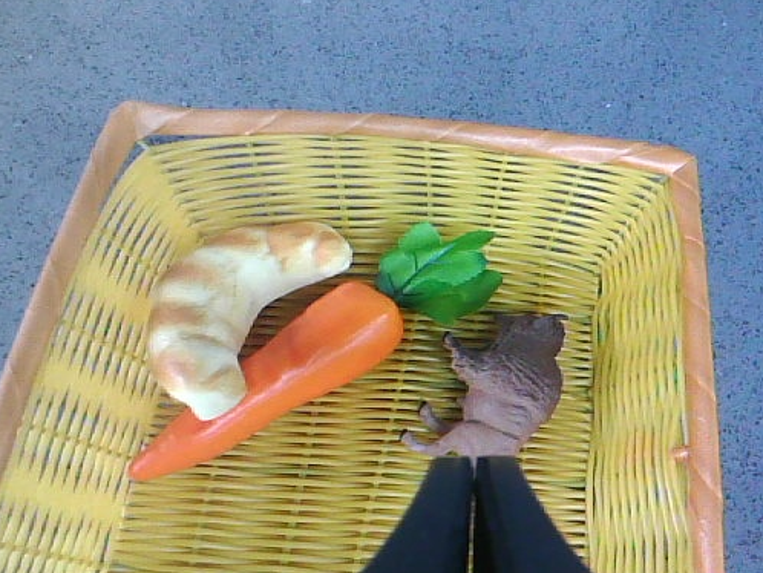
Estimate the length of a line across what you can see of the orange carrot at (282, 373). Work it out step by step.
Physical span ≈ 14.4 cm
Endpoints: (129, 472), (394, 302)
Span in pixels = √((394 - 129)² + (472 - 302)²) = 315 px
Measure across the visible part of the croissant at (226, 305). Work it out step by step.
Physical span ≈ 10.1 cm
Endpoints: (163, 385), (293, 223)
Span in pixels = √((293 - 163)² + (385 - 223)²) = 208 px
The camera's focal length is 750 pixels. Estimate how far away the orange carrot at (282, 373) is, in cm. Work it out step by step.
Distance from the camera = focal length · physical span / span in pixels = 750 · 14.4 / 315 = 34.3 cm
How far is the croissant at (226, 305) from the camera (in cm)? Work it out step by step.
Distance from the camera = focal length · physical span / span in pixels = 750 · 10.1 / 208 = 36.4 cm
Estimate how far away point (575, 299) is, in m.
0.403
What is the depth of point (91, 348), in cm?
33.7
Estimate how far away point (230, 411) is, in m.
0.338
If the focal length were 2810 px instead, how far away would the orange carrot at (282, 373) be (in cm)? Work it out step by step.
Distance from the camera = focal length · physical span / span in pixels = 2810 · 14.4 / 315 = 128.5 cm
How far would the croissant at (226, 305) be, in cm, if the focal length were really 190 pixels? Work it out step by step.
Distance from the camera = focal length · physical span / span in pixels = 190 · 10.1 / 208 = 9.2 cm
